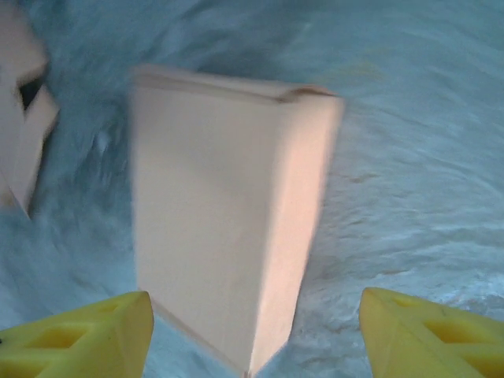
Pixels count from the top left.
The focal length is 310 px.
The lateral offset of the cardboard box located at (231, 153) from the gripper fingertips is 1 cm to the left.
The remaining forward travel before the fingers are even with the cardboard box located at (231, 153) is 6 cm.
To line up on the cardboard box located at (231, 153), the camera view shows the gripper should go up.
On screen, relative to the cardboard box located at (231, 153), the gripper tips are lower.
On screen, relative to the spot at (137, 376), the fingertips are higher.
